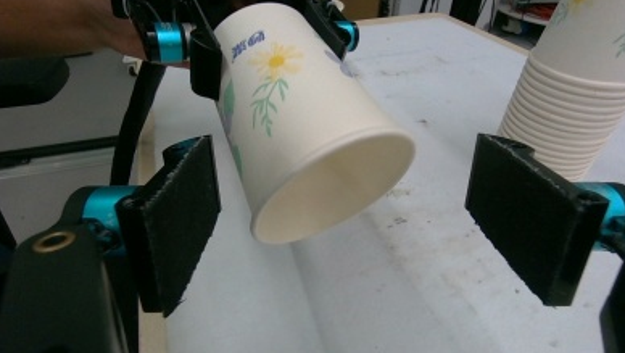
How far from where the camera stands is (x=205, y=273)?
219 millimetres

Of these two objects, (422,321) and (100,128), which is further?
(100,128)

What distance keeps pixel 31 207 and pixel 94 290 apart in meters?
1.42

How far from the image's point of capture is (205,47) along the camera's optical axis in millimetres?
129

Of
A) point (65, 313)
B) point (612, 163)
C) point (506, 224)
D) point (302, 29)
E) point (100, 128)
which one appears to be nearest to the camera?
point (65, 313)

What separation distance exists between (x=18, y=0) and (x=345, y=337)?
30.6 centimetres

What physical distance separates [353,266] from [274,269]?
5.0 centimetres

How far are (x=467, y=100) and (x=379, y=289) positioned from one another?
0.896 ft

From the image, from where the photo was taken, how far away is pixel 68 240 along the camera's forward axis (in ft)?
0.21

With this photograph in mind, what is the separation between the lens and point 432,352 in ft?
0.60

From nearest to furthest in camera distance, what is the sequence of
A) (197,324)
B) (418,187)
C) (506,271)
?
1. (197,324)
2. (506,271)
3. (418,187)

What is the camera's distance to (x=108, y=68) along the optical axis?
1.96 m

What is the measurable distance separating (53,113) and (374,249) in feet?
6.00

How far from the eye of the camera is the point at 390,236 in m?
0.24

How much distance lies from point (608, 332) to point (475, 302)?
147 mm

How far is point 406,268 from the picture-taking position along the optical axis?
22.1cm

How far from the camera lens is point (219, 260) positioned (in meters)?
0.23

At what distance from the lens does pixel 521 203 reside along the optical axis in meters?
0.08

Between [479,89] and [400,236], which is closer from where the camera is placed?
[400,236]

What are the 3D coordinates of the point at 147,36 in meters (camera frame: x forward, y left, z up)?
(0.132, 0.062, 0.053)

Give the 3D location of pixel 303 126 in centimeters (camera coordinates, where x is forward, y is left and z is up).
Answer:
(11.0, 0.3, 1.6)

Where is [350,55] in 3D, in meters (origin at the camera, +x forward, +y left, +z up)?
(0.492, -0.054, 0.170)

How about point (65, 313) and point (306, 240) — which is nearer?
point (65, 313)
